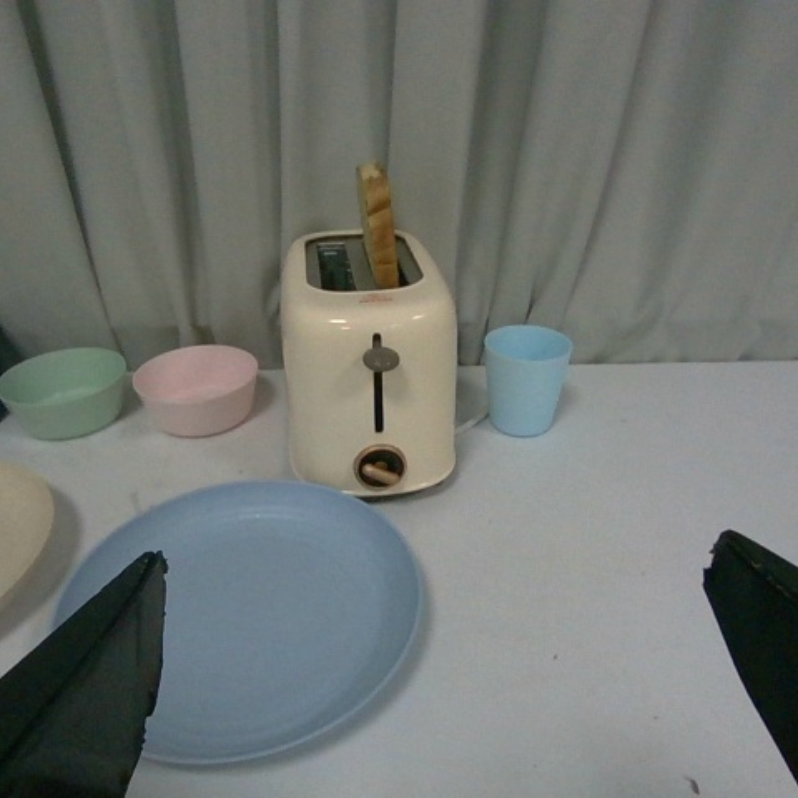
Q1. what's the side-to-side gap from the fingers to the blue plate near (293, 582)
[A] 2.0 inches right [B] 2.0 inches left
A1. [B]

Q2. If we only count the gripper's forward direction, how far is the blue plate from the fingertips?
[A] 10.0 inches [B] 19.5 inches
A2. [A]

